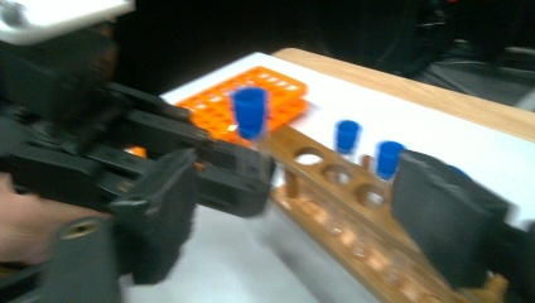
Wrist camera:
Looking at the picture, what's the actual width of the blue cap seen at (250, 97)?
13 mm.
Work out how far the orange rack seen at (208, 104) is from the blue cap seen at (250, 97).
287 mm.
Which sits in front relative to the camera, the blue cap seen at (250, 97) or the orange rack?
The blue cap.
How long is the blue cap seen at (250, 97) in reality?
22 mm.
